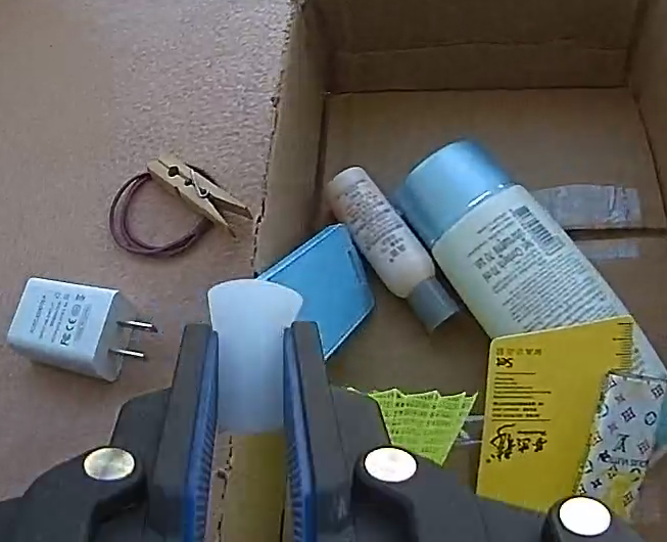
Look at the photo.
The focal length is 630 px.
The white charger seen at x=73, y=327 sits 24 centimeters from the camera.
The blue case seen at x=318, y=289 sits 22 centimeters from the camera.
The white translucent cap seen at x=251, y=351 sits 12 centimeters from the camera.
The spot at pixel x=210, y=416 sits 10 centimeters from the camera.
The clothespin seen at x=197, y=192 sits 27 centimeters from the camera.
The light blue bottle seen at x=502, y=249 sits 22 centimeters from the camera.
